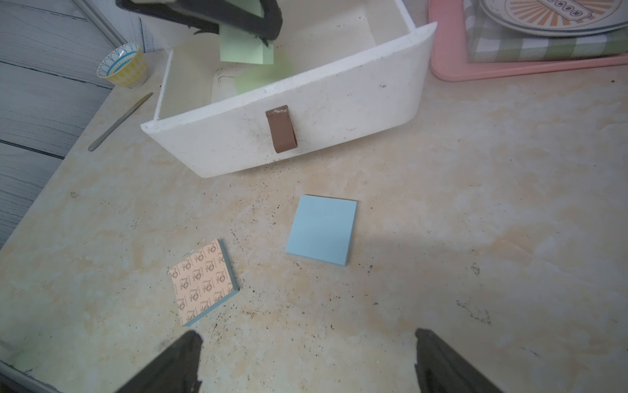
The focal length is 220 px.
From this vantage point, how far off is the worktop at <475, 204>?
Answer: about 0.24 metres
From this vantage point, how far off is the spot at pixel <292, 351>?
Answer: about 0.23 metres
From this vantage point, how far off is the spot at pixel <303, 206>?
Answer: about 0.28 metres
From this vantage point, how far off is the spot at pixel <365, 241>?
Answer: about 0.25 metres
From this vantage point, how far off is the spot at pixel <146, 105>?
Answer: about 0.50 metres
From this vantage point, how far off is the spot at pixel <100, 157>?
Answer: about 0.47 metres
